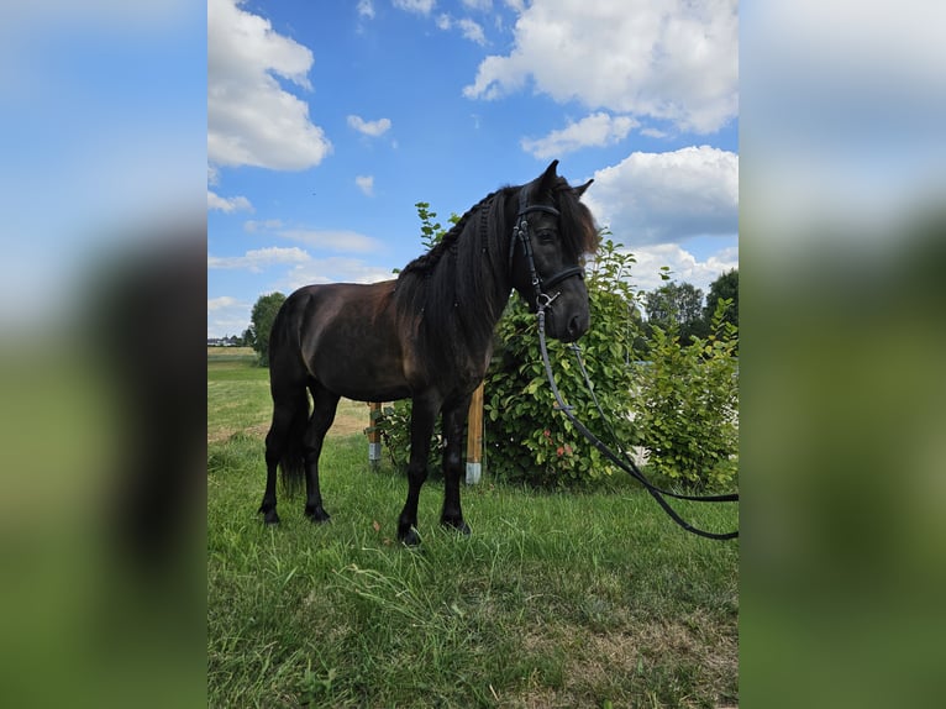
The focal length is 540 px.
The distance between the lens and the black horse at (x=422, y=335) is 8.4 feet.
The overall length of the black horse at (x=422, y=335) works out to 7.2 feet.
